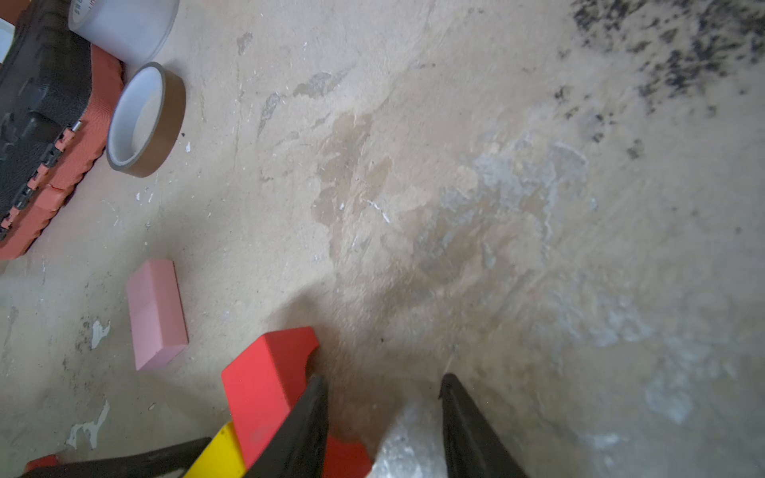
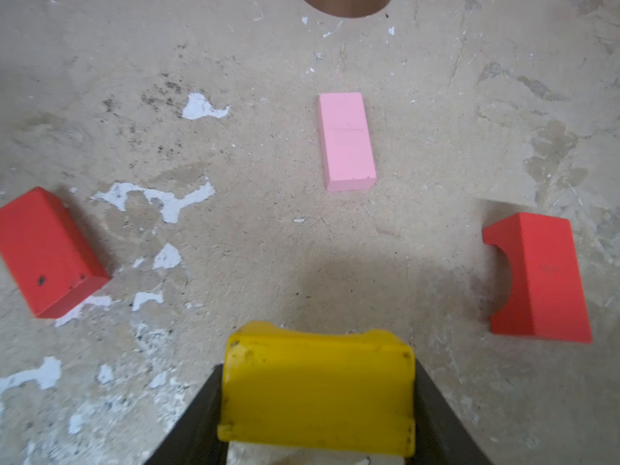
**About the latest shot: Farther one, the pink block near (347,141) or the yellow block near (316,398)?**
Farther: the pink block

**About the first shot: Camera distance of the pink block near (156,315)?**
It's about 6.5 inches away.

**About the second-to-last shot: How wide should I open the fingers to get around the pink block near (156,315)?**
Something like 1.4 inches.

